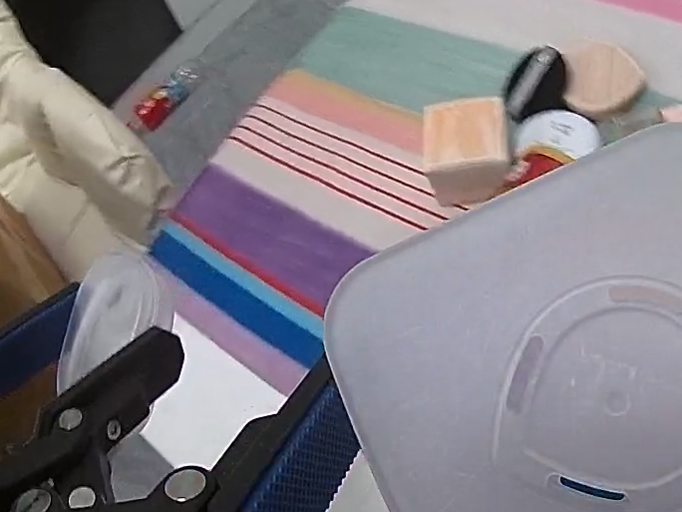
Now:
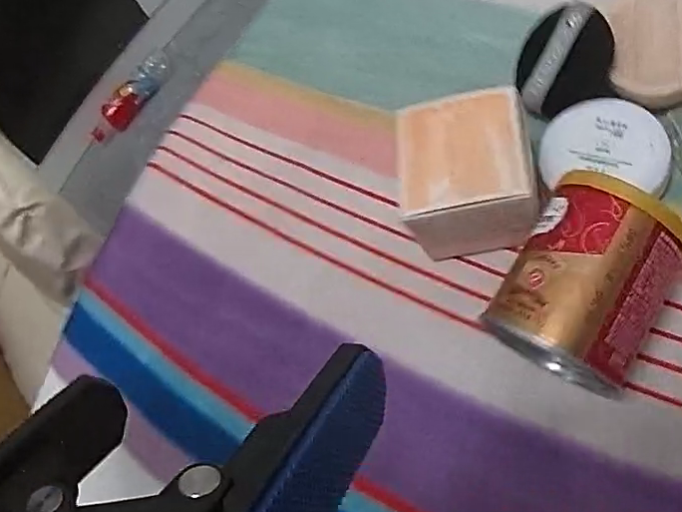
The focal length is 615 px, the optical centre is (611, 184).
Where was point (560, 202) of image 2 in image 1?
[524, 163]
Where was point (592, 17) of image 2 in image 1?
[556, 57]
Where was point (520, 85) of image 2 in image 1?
[506, 98]
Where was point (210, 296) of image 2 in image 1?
[276, 227]
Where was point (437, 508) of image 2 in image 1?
hidden
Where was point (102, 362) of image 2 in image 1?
[185, 273]
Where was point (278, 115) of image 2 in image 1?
[333, 109]
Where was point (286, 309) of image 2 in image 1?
[334, 235]
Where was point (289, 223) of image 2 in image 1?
[340, 180]
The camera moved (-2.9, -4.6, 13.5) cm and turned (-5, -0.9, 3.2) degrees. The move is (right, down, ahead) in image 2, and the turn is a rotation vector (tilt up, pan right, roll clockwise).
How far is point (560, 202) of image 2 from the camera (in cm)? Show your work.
Match in image 1: (524, 163)
Lens distortion: small
Corrected for the turn = (524, 163) rotated by (5, 0.9, -3.2) degrees = (531, 114)
Disparity in y = 114 - 202 = -88 px
Pixels from centre = 114 - 184 = -70 px
Depth = (focal length * move down - pixels from centre * move ahead) / disparity = (615 * (-4.6) - (-70) * 13.5) / (-88) = (-2829 - (-945)) / (-88) = -1884 / (-88) = 21.4 cm
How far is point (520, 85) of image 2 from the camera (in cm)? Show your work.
Match in image 1: (506, 98)
Lens distortion: small
Corrected for the turn = (506, 98) rotated by (5, 0.9, -3.2) degrees = (508, 49)
Disparity in y = 49 - 85 = -36 px
Pixels from centre = 49 - 184 = -135 px
Depth = (focal length * move down - pixels from centre * move ahead) / disparity = (615 * (-4.6) - (-135) * 13.5) / (-36) = (-2829 - (-1822.5)) / (-36) = -1006.5 / (-36) = 28.0 cm
